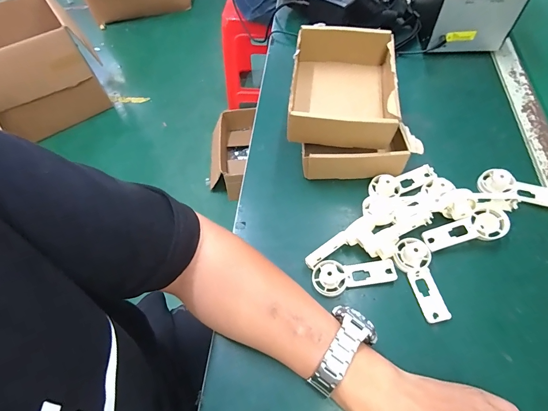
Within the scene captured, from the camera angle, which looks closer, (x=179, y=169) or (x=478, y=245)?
(x=478, y=245)

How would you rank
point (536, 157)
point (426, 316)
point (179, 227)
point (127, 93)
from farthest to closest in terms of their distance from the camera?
point (127, 93), point (536, 157), point (426, 316), point (179, 227)

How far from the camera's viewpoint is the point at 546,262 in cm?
35.7

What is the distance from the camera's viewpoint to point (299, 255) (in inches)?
15.34

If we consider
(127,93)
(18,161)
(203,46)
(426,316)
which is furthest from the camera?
(203,46)

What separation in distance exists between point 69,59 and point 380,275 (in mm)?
1553

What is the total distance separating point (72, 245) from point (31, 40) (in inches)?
57.39

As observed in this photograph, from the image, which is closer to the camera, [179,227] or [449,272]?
[179,227]

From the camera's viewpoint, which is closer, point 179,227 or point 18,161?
point 18,161

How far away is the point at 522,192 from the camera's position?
398 mm

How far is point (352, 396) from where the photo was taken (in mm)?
269

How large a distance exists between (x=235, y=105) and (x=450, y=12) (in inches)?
41.70

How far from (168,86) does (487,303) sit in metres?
1.71

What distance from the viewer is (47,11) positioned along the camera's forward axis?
1276 millimetres

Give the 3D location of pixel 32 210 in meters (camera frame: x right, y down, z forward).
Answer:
(-0.148, 0.003, 0.190)

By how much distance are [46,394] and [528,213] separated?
0.51 m

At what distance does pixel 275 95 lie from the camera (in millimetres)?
535

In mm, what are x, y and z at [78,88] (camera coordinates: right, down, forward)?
(-895, -536, 1414)

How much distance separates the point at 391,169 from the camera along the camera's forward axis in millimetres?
409

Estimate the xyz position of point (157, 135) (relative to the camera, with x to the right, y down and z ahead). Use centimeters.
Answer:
(-55.7, -33.7, 148.0)

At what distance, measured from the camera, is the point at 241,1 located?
3.503 ft

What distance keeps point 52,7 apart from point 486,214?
1728 millimetres

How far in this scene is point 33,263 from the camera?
188mm
